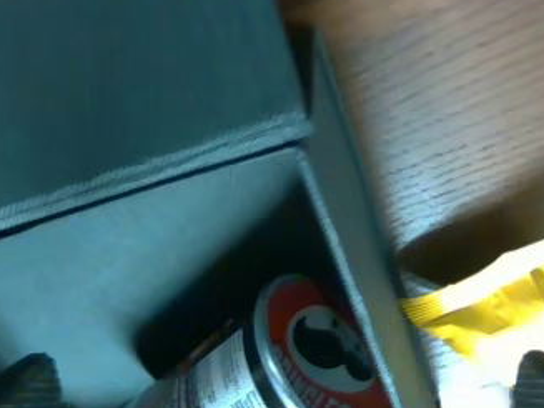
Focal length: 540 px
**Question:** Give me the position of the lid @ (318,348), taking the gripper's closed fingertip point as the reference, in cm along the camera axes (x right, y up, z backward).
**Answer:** (1.4, -1.5, -8.2)

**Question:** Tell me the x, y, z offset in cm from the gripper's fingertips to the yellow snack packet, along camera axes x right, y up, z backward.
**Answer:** (8.5, -0.3, -8.8)

